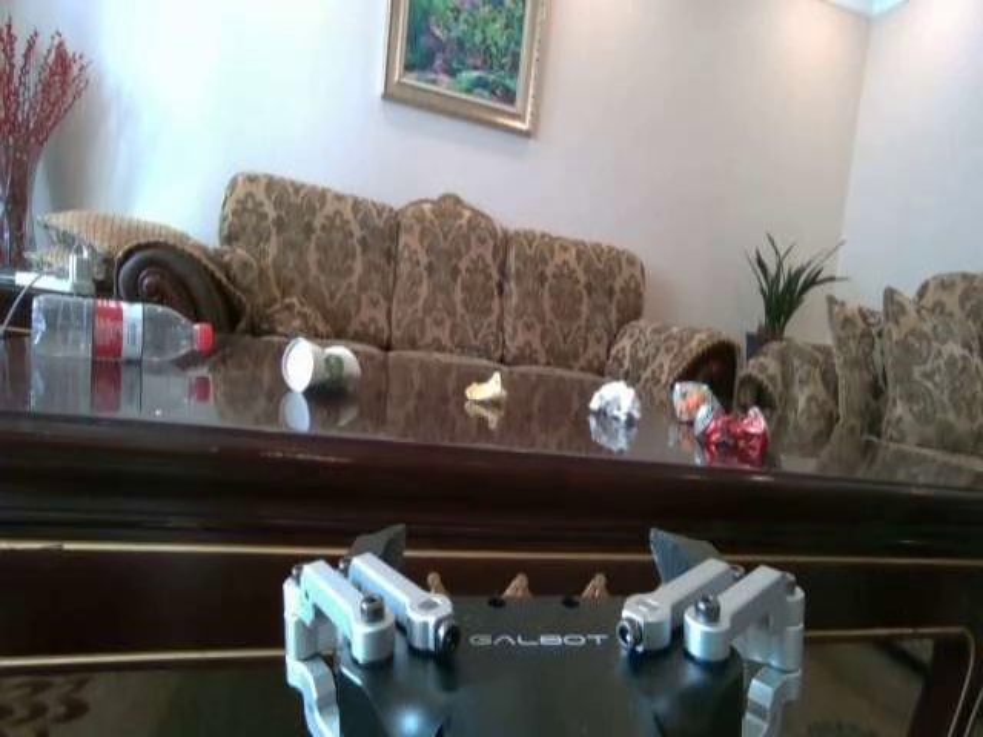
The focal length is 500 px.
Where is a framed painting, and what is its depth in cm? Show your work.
Location: (463, 57)
Opposite edges: (388, 56), (538, 67)
Span in pixels = √((538 - 388)² + (67 - 56)²) = 150 px
Real span ≈ 78.7 cm
Depth = focal length × real span / span in pixels = 500 × 78.7 / 150 = 262.3 cm
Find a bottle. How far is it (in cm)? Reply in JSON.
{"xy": [69, 326], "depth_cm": 66.9}
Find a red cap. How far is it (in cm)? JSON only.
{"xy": [200, 333], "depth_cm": 77.0}
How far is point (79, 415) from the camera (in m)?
0.462
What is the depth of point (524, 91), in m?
2.677
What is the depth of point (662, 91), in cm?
288.8
